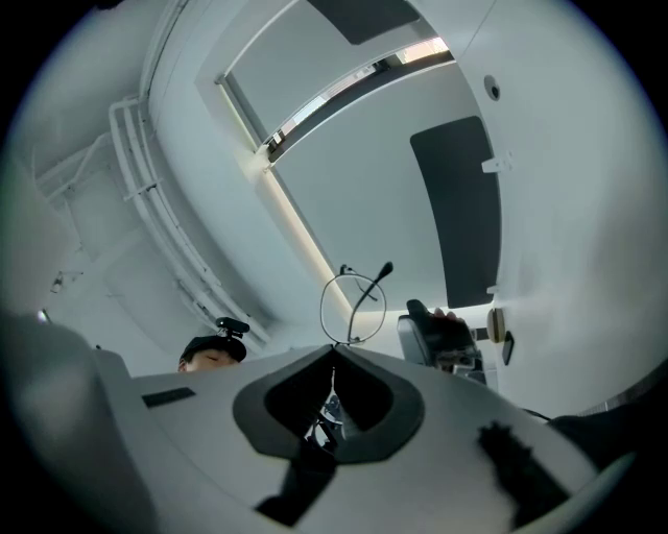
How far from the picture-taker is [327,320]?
1278 millimetres

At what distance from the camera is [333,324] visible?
128.1 centimetres

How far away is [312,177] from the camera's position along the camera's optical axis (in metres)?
0.752

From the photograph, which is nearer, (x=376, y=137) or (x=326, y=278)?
(x=376, y=137)

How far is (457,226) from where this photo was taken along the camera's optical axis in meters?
0.496

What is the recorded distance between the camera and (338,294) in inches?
46.22

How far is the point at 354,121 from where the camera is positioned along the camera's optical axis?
1.721ft

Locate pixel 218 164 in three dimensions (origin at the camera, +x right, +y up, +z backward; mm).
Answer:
(-737, 637, -756)

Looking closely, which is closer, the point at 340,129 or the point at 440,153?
the point at 440,153

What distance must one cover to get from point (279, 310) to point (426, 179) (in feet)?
5.414

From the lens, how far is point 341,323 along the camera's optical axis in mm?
1218

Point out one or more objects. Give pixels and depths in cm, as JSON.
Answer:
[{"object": "round lens", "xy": [351, 308], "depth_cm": 126.5}]

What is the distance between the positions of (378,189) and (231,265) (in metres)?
1.584

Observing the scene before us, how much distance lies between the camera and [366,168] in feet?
2.061

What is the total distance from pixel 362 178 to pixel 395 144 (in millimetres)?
204

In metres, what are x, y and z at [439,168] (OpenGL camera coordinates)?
(0.335, 0.311, -0.405)

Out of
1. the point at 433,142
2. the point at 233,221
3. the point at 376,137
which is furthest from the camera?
the point at 233,221

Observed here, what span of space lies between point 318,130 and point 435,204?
605mm
